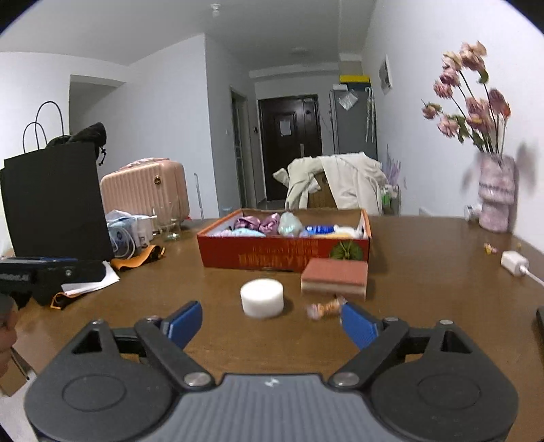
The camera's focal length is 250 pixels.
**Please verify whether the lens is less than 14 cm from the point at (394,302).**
No

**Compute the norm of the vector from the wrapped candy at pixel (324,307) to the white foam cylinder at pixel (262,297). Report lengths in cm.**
8.4 cm

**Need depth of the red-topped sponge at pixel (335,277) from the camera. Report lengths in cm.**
36.4 cm

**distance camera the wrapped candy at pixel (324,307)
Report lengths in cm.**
32.5 cm

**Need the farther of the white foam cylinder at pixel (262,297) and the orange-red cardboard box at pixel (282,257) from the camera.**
The orange-red cardboard box

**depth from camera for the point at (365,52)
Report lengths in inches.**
95.8 in

